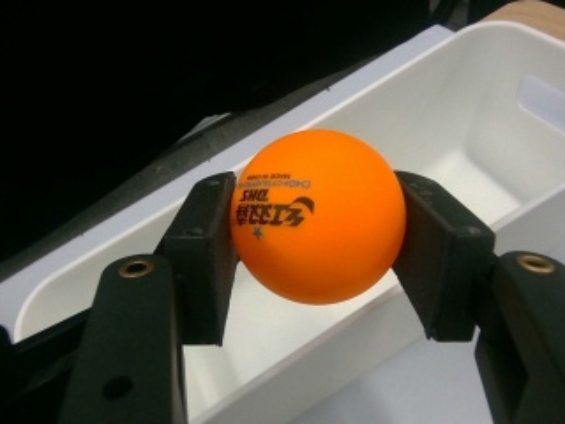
> the depth at the spot at pixel [200, 129] (mm)?
Roughly 1330 mm.
> How far off is the white bin seen at [484, 186] from whoever took this picture (mm)?
Roughly 252 mm.
> The orange ping-pong ball seen at [316, 216] closer than 140 mm to the lens?
Yep.
> Am I right that the spot at pixel [188, 78] is closer to the camera than the spot at pixel [52, 234], or not?
Yep.
> What is the depth value of the spot at pixel [32, 216] (mm)?
Roughly 1196 mm.
